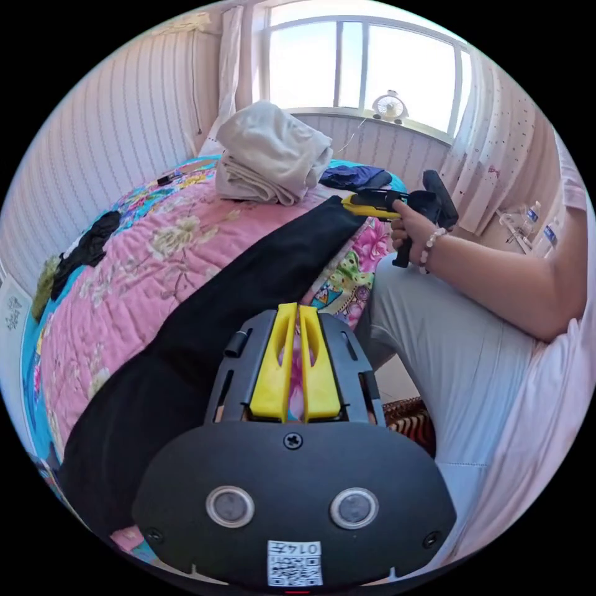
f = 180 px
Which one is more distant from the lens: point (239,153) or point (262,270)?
Point (239,153).

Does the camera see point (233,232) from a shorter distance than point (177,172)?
Yes.

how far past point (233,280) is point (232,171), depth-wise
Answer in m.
0.108 m.

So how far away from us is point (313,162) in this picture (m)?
0.363 m.

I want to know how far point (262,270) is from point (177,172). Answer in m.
1.465 m.

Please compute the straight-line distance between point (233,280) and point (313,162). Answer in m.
0.366 m.

